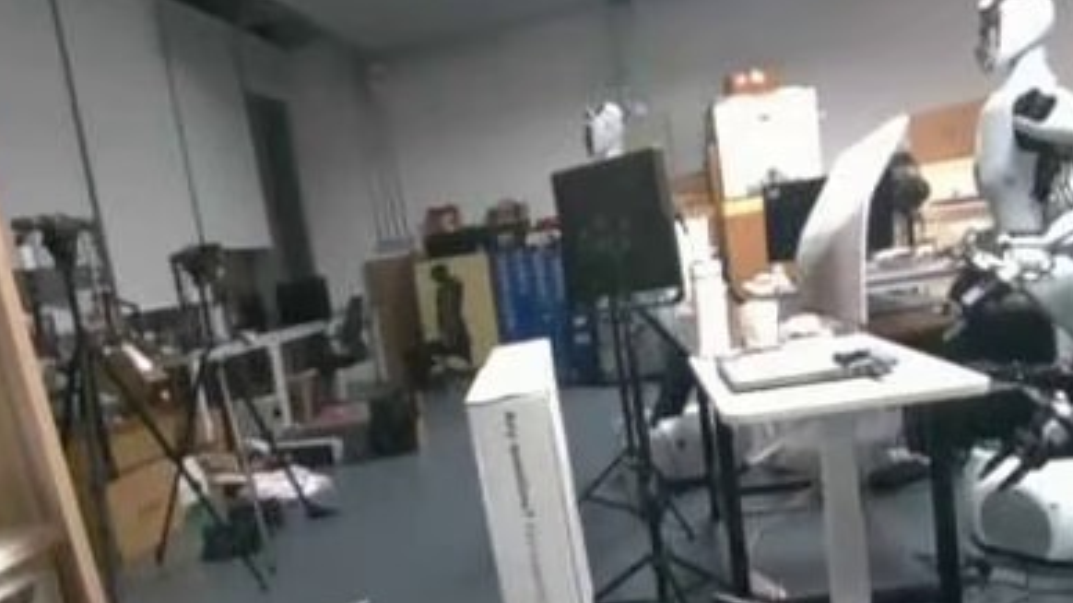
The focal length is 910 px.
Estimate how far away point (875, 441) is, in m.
3.90
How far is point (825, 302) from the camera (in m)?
2.45
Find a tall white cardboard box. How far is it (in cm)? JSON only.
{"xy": [532, 526], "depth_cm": 123.6}
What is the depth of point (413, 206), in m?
7.38
